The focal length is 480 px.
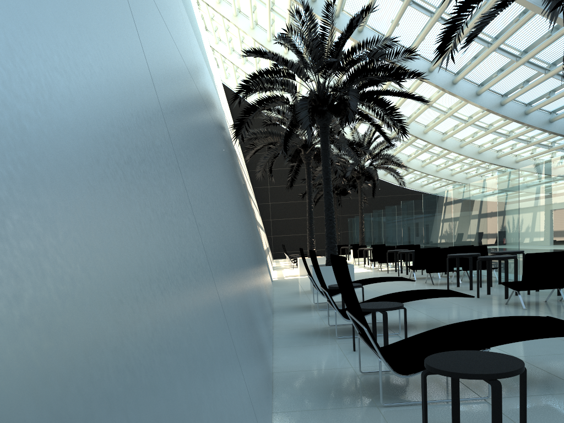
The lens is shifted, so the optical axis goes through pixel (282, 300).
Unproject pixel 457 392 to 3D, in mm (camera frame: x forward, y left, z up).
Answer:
(3188, -1168, -608)

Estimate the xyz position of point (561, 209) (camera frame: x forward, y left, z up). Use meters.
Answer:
(9.69, -5.64, 1.84)

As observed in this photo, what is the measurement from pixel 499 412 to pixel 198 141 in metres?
3.08

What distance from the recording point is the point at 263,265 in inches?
440

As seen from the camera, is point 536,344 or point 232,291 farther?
point 536,344

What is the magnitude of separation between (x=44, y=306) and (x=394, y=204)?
122 ft

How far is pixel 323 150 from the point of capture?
11690mm

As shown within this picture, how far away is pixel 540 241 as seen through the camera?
10.5 metres

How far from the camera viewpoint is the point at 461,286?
11172 millimetres

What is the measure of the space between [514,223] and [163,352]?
38.7ft

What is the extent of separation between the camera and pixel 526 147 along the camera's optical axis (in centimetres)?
2084

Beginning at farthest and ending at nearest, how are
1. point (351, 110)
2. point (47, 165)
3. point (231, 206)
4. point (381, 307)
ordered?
point (351, 110) → point (231, 206) → point (381, 307) → point (47, 165)

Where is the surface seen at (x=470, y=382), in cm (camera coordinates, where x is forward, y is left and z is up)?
(410, -161, -70)

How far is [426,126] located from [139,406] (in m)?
25.0

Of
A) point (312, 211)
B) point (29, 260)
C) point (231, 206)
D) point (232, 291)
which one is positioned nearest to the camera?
point (29, 260)

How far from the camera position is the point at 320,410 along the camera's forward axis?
3.66 metres

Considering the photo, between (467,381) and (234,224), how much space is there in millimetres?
2948

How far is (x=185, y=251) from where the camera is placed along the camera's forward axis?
205cm

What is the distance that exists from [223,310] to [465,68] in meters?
16.8

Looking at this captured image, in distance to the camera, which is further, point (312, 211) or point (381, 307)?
point (312, 211)

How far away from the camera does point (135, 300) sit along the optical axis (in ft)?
3.92

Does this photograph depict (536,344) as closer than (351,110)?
Yes

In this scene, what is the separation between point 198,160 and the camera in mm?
3572
